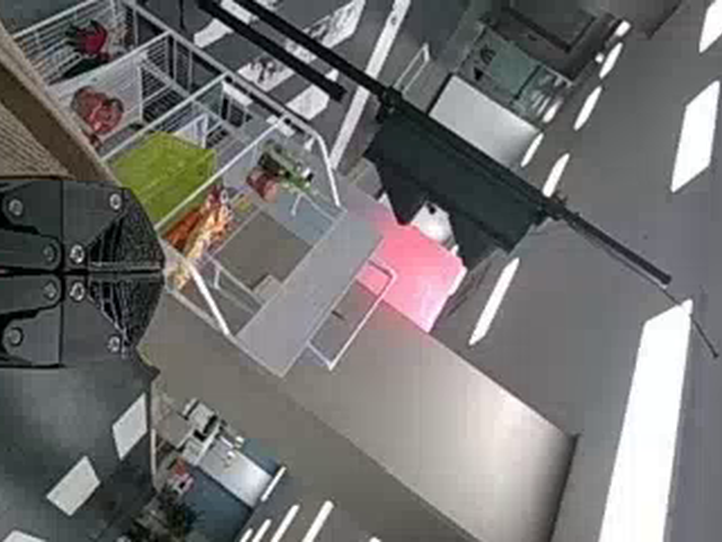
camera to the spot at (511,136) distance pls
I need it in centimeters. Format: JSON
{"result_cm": 1096}
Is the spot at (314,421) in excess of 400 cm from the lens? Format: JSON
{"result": false}
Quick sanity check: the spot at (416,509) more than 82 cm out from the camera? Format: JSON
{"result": true}
